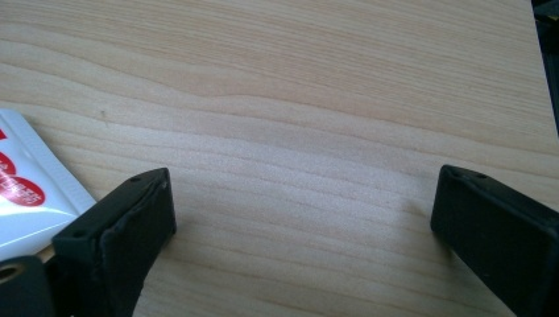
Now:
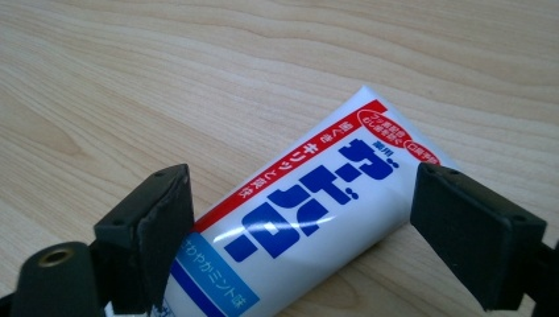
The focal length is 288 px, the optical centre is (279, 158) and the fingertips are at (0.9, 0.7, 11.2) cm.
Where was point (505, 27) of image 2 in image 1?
[204, 37]
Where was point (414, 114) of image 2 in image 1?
[75, 139]
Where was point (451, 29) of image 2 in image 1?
[150, 42]
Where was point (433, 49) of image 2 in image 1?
[123, 64]
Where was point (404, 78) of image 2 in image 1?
[78, 98]
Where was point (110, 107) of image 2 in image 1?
out of view
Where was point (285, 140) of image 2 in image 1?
out of view
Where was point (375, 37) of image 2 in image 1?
[62, 54]
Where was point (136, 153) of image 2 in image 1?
out of view
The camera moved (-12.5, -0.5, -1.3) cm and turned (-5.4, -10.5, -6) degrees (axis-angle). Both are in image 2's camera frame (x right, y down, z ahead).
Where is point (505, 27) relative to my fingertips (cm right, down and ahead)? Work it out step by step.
In image 1: (204, 37)
Lens distortion: small
Corrected for the turn = (204, 37) rotated by (5.4, 10.5, 6) degrees = (271, 3)
Disparity in x = 271 - 505 = -234 px
Pixels from centre = 271 - 279 = -8 px
Depth = (focal length * move right - pixels from centre * move ahead) / disparity = (288 * (-12.5) - (-8) * (-1.3)) / (-234) = (-3600 - 10.4) / (-234) = -3610.4 / (-234) = 15.4 cm
Right of the camera: about 12.3 cm
Down from the camera: about -7.1 cm
From the fingertips = (right, down, depth) - fingertips = (12.3, -7.1, 15.4) - (0.9, 0.7, 11.2) = (11.4, -7.8, 4.2) cm
If I closed now, would that point be between the fingertips? no
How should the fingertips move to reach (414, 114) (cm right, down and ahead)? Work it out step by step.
In image 1: (75, 139)
Lens distortion: small
Corrected for the turn = (75, 139) rotated by (5.4, 10.5, 6) degrees = (148, 98)
Disparity in x = 148 - 414 = -266 px
Pixels from centre = 148 - 279 = -131 px
Depth = (focal length * move right - pixels from centre * move ahead) / disparity = (288 * (-12.5) - (-131) * (-1.3)) / (-266) = (-3600 - 170.3) / (-266) = -3770.3 / (-266) = 14.2 cm
Right of the camera = (x - centre x) * depth / focal length = (414 - 279) * 14.2 / 288 = 6.7 cm
Down from the camera = (y - centre y) * depth / focal length = (114 - 158) * 14.2 / 288 = -2.2 cm
From the fingertips = (right, down, depth) - fingertips = (6.7, -2.2, 14.2) - (0.9, 0.7, 11.2) = (5.8, -2.9, 3.0) cm
If I closed now, would that point be between the fingertips? no
